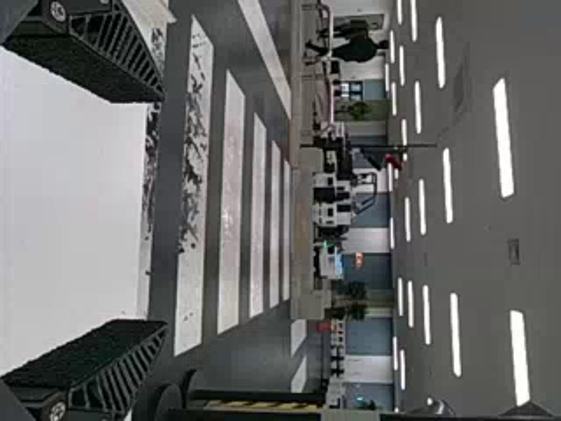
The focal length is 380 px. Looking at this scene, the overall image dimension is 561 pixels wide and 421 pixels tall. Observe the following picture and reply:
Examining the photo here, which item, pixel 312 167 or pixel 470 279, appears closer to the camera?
pixel 470 279

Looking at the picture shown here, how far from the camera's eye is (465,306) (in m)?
5.285

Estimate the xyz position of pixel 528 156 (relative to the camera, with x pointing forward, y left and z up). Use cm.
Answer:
(334.2, -229.4, 49.5)

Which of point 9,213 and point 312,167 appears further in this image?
point 312,167

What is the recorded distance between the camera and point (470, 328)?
5.049m

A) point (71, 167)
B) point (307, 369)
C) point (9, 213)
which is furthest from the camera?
point (307, 369)

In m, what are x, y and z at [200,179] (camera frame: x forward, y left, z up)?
(2.775, 0.564, 0.220)

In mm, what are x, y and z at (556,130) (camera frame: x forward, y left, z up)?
(2870, -2209, 639)

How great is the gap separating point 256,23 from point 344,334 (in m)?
11.524

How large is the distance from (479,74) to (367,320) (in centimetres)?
1041.4

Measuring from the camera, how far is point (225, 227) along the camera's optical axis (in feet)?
10.730

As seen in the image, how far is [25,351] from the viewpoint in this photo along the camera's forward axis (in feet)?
1.312

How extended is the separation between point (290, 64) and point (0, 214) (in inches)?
268.32

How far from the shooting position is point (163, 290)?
222.2 centimetres

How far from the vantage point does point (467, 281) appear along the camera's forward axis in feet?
17.103

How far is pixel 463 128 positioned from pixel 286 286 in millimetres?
3572

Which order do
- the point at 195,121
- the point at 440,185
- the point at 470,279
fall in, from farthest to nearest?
1. the point at 440,185
2. the point at 470,279
3. the point at 195,121

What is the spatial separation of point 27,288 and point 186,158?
220.4 centimetres

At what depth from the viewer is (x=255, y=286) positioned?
4192mm

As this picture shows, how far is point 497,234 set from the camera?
13.510 feet

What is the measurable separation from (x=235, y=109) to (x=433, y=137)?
4.964 meters

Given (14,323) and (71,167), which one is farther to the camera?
(71,167)

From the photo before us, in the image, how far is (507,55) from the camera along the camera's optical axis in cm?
380.7
